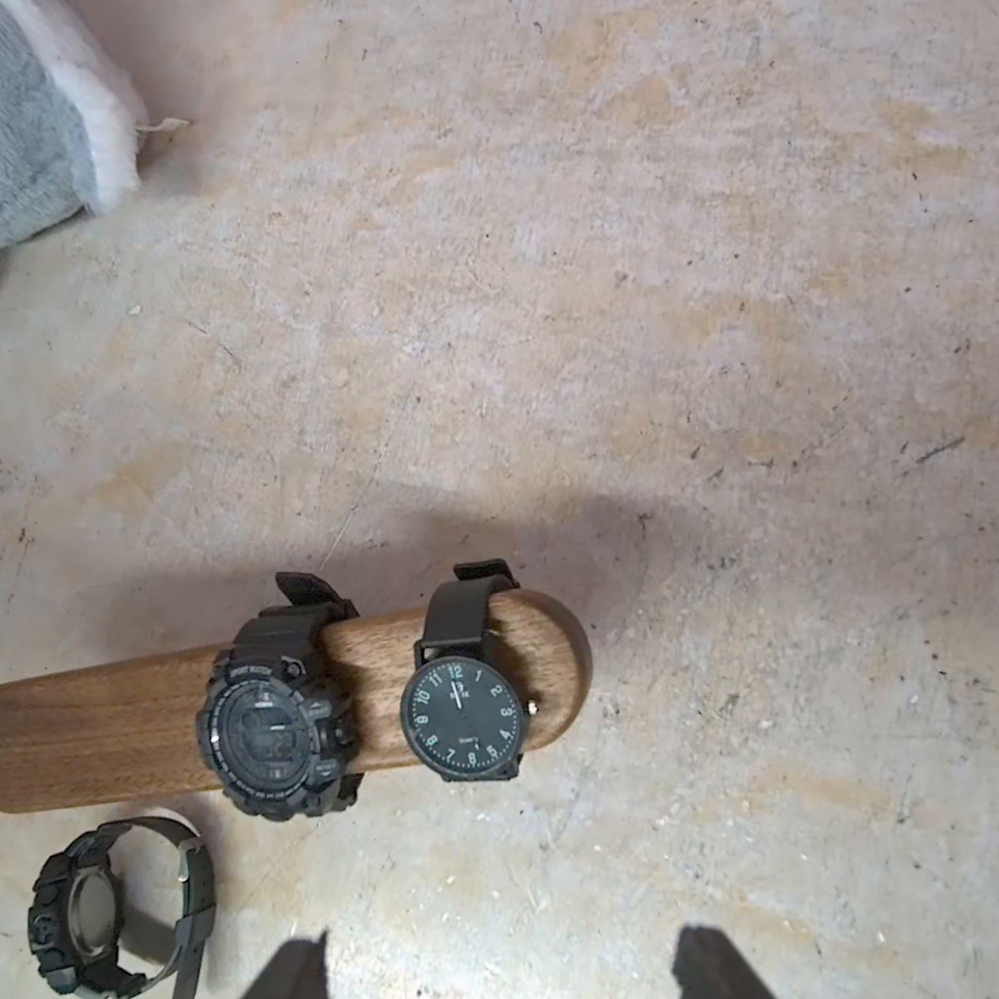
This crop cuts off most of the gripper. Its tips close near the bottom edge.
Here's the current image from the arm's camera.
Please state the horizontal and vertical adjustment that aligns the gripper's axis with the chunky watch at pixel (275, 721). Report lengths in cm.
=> 7.2 to the left; 4.7 down
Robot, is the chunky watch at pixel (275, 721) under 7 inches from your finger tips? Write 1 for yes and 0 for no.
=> 1
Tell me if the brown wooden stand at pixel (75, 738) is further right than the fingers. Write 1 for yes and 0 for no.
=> 0
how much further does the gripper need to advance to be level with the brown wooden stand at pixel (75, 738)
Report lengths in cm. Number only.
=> 15.2
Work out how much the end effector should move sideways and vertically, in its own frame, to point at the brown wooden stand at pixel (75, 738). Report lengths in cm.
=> 16.2 to the left; 7.7 down
